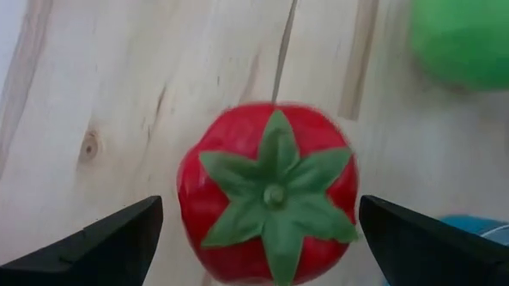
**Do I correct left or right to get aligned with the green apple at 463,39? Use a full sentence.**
With respect to the fingers, the green apple at 463,39 is located on the right.

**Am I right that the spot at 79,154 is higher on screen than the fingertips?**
Yes.

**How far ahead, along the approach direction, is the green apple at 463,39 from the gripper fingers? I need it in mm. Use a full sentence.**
The gripper's remaining advance to be level with the green apple at 463,39 is 19 millimeters.

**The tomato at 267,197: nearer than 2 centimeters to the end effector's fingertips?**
No

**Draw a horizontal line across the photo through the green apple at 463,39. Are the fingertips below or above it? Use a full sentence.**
In the photo, the fingertips are below the green apple at 463,39.

